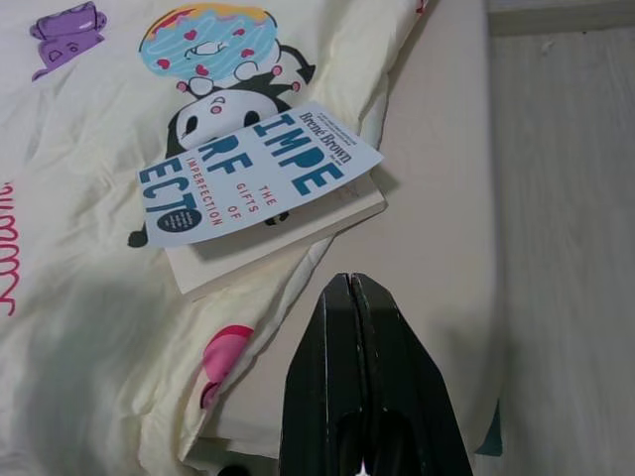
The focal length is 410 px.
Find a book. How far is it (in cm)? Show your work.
Pixel: (230, 183)
Endpoints: (145, 221), (358, 137)
Size in pixels = √((358 - 145)² + (221 - 137)²) = 229 px
Actual size ≈ 19.6 cm
Distance = focal length · actual size / size in pixels = 410 · 19.6 / 229 = 35.1 cm
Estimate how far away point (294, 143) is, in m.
0.385
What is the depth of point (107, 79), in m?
0.433
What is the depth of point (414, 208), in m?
0.383
